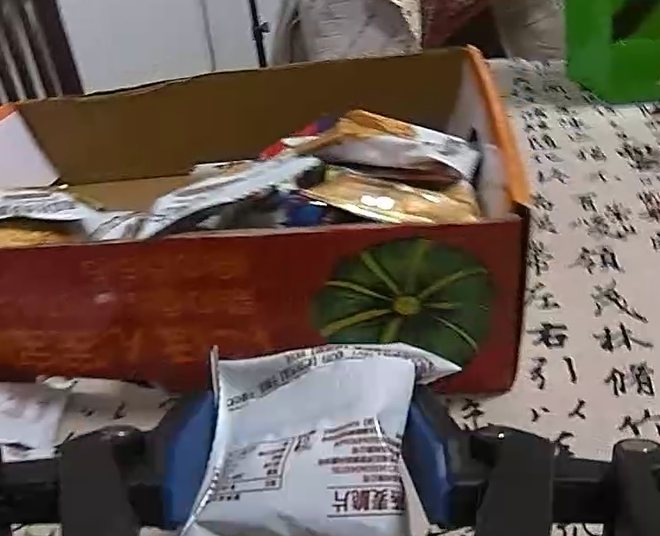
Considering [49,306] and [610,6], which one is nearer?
[49,306]

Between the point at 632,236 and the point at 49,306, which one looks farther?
the point at 632,236

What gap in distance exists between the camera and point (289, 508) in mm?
107

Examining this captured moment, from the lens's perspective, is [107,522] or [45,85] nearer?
[107,522]

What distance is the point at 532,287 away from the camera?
0.925ft

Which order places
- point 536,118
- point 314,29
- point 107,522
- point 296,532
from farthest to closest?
point 314,29 → point 536,118 → point 296,532 → point 107,522

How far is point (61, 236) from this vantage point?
0.304 meters

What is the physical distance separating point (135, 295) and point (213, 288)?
0.097 feet

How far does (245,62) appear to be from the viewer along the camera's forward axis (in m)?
1.795

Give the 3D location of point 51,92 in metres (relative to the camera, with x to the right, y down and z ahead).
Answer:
(-0.532, -0.334, 1.152)

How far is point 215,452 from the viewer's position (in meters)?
0.119

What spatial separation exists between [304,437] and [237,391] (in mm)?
19

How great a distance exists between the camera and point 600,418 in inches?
8.22

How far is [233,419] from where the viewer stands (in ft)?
0.408

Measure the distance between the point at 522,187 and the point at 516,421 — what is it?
78mm

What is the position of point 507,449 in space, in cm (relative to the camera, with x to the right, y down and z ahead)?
(2.6, 2.6, 9.2)

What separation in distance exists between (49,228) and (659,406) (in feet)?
0.908

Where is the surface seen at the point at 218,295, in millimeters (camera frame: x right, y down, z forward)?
(-37, 9, 217)

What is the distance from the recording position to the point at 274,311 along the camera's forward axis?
0.711ft

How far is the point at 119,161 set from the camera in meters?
0.449

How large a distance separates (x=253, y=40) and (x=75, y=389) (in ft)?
5.424

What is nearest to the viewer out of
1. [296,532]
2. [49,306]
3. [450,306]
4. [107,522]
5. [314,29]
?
[107,522]
